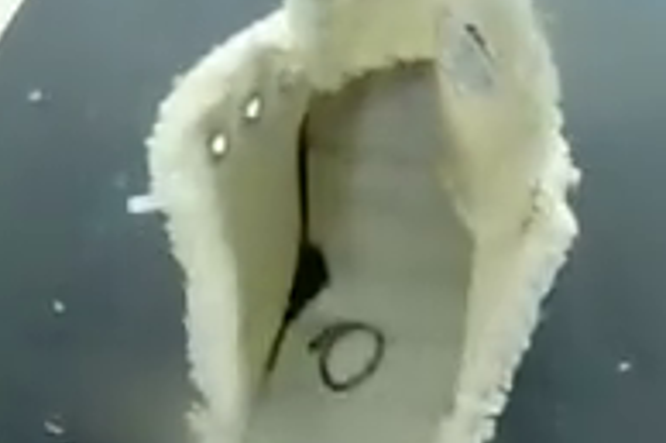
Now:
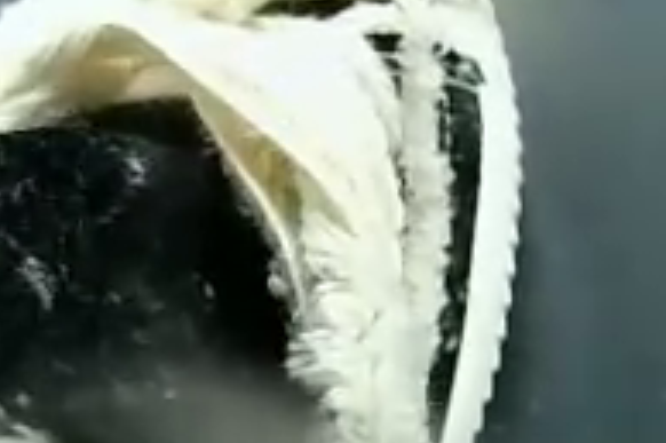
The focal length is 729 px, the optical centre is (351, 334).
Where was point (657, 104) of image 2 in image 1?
[610, 112]
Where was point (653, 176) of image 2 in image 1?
[609, 147]
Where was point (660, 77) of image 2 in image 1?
[612, 99]
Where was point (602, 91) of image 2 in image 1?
[579, 103]
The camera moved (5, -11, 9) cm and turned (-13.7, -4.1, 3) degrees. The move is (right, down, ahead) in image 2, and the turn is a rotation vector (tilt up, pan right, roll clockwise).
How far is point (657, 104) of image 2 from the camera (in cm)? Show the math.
In image 1: (610, 112)
Lens distortion: too large to triangulate
Estimated depth ≈ 15.6 cm
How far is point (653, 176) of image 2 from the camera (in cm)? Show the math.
In image 1: (609, 147)
Lens distortion: too large to triangulate
Estimated depth ≈ 15.4 cm
